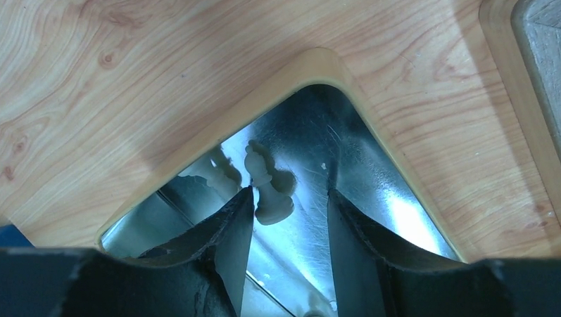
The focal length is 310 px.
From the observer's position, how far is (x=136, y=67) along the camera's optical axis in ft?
0.45

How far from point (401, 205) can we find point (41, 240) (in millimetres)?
219

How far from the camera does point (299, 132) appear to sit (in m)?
0.14

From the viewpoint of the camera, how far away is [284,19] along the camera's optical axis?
12.1 cm

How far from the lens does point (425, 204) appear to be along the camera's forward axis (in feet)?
0.50

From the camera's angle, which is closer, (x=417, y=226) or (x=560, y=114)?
(x=560, y=114)

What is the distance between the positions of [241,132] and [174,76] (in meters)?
0.04

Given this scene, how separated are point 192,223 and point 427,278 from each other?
15.2 centimetres

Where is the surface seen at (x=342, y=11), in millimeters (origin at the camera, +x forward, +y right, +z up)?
(117, 24, 57)

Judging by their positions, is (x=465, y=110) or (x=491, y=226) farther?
(x=491, y=226)

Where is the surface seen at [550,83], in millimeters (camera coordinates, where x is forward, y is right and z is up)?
(98, 92, 25)

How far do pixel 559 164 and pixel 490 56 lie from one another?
5.1 cm

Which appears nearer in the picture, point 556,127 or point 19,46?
point 556,127

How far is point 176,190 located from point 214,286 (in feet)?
0.34

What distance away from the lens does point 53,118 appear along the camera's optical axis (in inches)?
6.05

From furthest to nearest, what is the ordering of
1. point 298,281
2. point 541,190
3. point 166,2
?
point 298,281 > point 541,190 > point 166,2

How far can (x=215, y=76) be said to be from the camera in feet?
0.44

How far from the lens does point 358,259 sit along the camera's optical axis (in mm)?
78

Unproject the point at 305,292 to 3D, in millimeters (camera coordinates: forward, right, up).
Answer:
(193, 16, -86)

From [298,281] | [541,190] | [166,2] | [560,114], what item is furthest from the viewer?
[298,281]

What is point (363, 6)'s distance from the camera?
0.12m

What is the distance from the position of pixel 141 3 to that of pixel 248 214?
9.5cm

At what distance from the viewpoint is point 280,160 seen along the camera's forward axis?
5.86 inches
